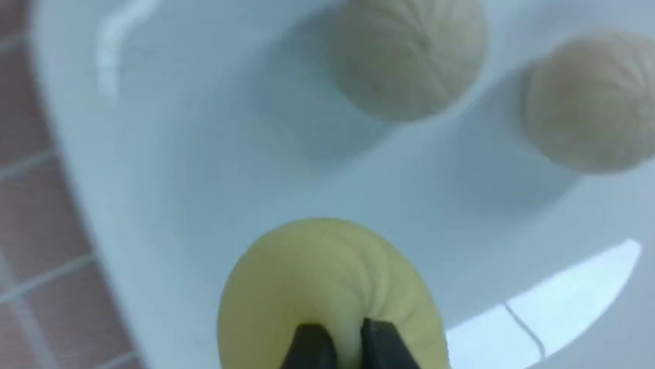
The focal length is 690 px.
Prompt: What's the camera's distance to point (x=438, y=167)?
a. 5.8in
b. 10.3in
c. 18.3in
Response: b.

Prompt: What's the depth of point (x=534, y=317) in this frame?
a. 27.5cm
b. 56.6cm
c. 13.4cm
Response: a.

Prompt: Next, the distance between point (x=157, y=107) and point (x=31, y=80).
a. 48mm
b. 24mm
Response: a.

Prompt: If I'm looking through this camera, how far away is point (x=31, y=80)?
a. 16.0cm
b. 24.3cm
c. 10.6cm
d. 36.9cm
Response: b.

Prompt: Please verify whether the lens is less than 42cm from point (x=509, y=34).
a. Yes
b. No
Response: a.

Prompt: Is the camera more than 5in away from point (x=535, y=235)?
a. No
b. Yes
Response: b.

